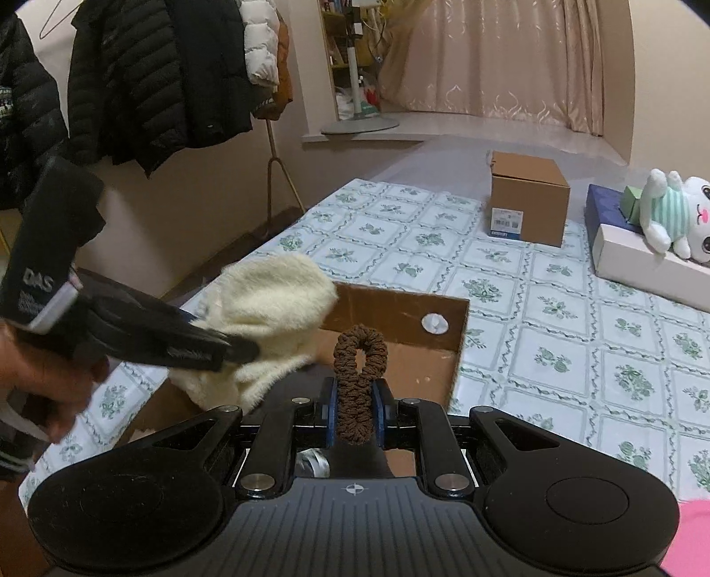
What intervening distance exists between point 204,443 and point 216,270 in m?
1.536

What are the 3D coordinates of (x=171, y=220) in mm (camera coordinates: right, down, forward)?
(-763, -362, 1208)

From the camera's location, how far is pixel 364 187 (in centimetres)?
67.2

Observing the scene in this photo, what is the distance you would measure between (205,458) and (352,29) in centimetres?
173.7

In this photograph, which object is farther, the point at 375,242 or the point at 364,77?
the point at 364,77

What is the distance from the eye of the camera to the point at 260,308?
22.9 centimetres

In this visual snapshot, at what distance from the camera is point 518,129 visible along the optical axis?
133.1 cm

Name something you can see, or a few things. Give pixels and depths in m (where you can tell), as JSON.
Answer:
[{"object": "plush toy", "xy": [675, 218]}, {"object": "brown scrunchie", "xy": [360, 377]}, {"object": "closed carton", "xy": [528, 202], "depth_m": 0.430}]

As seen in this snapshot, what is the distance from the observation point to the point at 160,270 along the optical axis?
4.059 ft

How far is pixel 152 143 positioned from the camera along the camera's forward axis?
0.654 metres

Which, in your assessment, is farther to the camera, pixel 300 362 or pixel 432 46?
pixel 432 46

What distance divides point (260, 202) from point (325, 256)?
1.263 m

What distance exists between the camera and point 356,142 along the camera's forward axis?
141.2 centimetres

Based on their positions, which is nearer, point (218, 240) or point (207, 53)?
point (207, 53)

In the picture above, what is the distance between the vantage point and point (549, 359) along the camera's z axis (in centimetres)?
29.1

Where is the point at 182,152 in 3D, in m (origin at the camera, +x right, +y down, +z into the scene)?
(-0.704, -0.633, 1.124)

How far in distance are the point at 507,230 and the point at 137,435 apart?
1.757 feet

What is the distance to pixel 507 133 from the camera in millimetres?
1263
